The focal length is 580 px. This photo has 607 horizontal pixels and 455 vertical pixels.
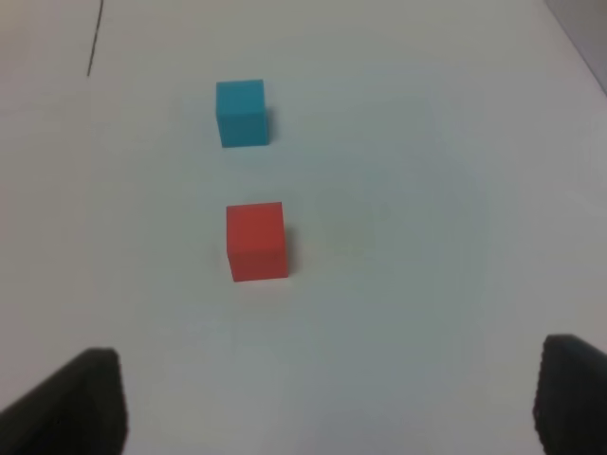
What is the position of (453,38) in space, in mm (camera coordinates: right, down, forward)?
(154, -197, 604)

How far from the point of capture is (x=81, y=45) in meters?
0.595

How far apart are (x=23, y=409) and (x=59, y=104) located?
0.502m

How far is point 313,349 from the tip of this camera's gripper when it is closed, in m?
0.268

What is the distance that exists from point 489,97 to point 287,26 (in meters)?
0.225

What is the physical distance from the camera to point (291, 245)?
0.438 metres

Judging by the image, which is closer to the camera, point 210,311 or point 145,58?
point 210,311

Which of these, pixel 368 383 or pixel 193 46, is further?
pixel 193 46

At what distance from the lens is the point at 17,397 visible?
0.363 meters

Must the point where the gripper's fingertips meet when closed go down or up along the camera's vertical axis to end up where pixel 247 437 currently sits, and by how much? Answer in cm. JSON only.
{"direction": "down", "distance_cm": 9.5}

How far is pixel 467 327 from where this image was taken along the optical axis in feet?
1.294

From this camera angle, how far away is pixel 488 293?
411 millimetres

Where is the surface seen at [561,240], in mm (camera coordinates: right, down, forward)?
(193, 9, 441)

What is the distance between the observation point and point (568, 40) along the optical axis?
1.976 feet

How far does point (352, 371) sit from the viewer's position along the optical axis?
14.73 inches

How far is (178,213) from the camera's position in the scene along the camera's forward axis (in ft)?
1.498

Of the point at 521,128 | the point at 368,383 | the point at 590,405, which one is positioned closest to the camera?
the point at 590,405

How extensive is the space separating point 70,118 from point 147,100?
0.069m

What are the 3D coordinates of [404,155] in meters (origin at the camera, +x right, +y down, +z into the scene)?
(0.085, -0.062, 0.498)

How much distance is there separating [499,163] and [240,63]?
267 mm

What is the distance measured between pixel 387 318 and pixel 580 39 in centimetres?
37.7

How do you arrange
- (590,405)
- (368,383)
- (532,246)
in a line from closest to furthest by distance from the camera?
(590,405) → (368,383) → (532,246)

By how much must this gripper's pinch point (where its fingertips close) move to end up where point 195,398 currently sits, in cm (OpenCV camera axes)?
(-7.1, 7.7, 24.3)

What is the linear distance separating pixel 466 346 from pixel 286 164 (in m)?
0.209

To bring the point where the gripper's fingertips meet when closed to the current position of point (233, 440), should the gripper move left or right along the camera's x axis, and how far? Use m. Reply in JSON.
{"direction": "left", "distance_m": 0.045}

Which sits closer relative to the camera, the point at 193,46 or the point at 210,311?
the point at 210,311

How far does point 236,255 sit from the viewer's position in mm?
387
